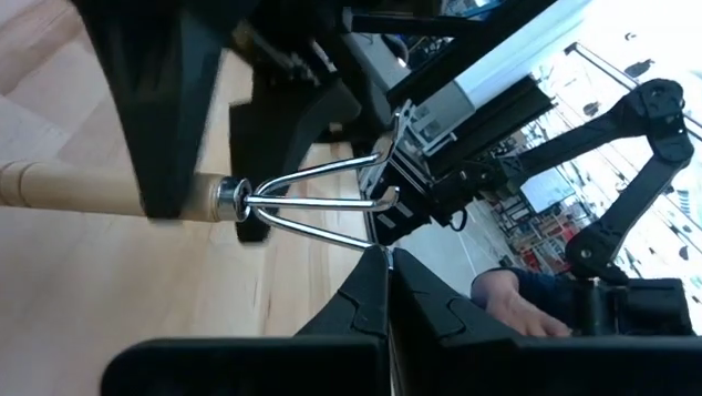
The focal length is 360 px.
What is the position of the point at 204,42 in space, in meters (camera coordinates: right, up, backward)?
(-0.037, 0.039, -0.091)

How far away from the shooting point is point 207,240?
227mm

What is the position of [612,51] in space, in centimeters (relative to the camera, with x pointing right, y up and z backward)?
(247.4, 138.0, -333.6)

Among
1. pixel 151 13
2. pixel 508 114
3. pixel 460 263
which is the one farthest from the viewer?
pixel 508 114

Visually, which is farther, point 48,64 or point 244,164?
point 48,64

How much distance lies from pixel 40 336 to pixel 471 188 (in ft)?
1.966

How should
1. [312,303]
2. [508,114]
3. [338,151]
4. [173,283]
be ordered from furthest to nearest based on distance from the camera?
[508,114] → [338,151] → [312,303] → [173,283]

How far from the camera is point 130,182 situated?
109 millimetres

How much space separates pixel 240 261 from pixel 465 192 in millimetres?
491

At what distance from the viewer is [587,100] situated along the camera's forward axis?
135.70 inches

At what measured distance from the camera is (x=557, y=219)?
352.6 centimetres

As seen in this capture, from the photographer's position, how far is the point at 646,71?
3144mm

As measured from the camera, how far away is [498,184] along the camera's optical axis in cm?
59.5

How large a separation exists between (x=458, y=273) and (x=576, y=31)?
242.8 centimetres

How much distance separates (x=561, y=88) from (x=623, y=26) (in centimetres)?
69.1

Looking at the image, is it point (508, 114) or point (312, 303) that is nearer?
point (312, 303)

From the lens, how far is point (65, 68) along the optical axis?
8.43 inches

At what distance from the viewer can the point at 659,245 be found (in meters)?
3.005

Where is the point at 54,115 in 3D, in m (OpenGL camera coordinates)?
(-0.159, 0.044, -0.191)

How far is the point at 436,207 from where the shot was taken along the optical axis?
0.669m

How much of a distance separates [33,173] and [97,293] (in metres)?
0.073

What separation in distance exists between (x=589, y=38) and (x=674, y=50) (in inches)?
27.70

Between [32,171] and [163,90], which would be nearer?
[163,90]
